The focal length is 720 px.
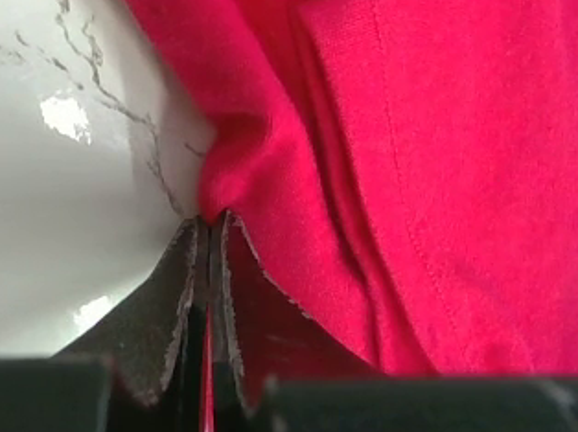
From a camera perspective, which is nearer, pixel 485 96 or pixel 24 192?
pixel 24 192

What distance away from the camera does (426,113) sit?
171mm

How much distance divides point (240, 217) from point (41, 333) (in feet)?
0.153

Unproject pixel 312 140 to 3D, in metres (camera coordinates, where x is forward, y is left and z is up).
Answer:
(0.157, -0.005, 0.016)

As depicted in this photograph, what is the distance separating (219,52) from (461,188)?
7.7cm

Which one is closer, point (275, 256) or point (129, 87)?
point (129, 87)

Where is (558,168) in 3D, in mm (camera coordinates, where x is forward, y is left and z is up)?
(204, -73, 13)

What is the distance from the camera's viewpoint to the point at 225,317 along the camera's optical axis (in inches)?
3.69

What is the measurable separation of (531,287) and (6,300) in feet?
0.471

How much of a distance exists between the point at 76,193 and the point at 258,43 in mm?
47

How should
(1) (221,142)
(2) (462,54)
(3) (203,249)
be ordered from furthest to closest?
(2) (462,54) → (1) (221,142) → (3) (203,249)

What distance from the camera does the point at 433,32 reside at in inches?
6.49

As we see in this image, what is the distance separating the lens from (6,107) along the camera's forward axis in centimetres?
12.4

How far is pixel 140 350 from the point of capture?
0.081 metres

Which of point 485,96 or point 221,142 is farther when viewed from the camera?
point 485,96

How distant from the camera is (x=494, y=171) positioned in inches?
7.51

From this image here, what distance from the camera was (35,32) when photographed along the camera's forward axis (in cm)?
12.2

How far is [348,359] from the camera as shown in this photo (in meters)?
0.083

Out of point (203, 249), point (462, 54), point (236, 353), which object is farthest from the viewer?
point (462, 54)

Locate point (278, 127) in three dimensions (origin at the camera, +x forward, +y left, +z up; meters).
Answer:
(0.147, 0.002, 0.018)

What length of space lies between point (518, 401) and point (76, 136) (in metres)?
0.113

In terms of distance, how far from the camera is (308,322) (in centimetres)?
9.4

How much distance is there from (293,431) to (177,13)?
11.3cm
